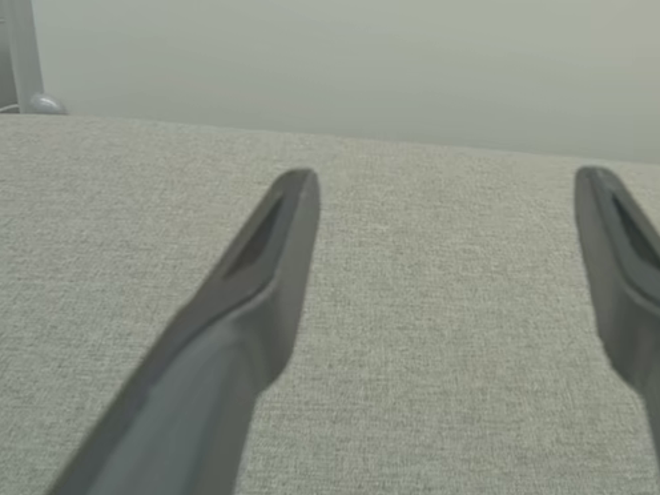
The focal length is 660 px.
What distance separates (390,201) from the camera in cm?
38.7

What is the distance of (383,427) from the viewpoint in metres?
0.26

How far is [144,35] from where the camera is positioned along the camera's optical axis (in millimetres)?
677

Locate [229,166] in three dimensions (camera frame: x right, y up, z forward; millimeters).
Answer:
(-61, 51, 412)

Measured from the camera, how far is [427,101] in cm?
68.3

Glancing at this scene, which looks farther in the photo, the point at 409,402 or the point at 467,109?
the point at 467,109

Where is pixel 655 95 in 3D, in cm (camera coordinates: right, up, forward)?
(34.9, 16.1, 64.7)

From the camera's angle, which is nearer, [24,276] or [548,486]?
[548,486]

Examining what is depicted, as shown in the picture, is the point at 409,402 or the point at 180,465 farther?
the point at 409,402

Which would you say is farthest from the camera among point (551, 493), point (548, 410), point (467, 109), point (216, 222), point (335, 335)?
point (467, 109)

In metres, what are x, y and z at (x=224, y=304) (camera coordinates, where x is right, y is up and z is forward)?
(-0.012, -0.006, 0.082)

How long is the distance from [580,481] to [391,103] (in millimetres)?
507

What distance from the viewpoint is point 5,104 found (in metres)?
1.25

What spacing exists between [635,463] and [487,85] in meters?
0.49

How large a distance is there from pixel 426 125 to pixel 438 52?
3.43 inches

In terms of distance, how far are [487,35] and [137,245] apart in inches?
17.24

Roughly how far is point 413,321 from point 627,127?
0.49 metres

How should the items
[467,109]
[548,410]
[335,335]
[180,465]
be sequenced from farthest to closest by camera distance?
1. [467,109]
2. [335,335]
3. [548,410]
4. [180,465]

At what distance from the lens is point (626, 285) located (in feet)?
0.27

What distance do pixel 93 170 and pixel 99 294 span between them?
4.58 inches

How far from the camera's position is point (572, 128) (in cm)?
68.2

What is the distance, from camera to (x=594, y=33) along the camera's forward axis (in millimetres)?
614

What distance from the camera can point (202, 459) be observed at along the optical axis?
7.0 cm
